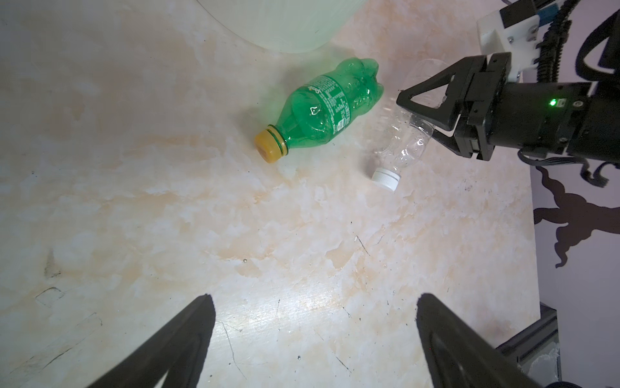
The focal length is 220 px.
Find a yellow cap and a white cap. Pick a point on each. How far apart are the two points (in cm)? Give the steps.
Yellow cap: pixel (270, 143), depth: about 20.2 cm
White cap: pixel (386, 178), depth: about 29.2 cm
Difference across the image: about 14.1 cm
Depth difference = 29.2 - 20.2 = 9.0 cm
Total distance = sqrt(difference across the image^2 + depth difference^2) = sqrt(14.1^2 + 9.0^2) = 16.7 cm
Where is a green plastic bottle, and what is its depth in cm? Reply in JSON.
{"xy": [341, 94], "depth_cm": 21.8}
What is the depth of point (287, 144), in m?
0.209
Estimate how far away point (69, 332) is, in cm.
16.8
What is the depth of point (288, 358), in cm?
24.2
